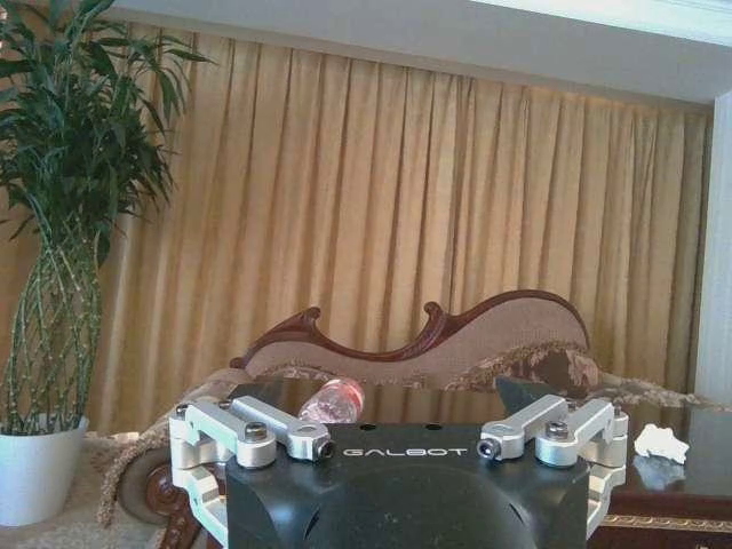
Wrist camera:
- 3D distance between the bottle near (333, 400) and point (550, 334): 180 cm
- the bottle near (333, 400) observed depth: 55 cm
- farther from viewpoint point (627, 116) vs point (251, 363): point (627, 116)
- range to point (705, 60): 214 cm
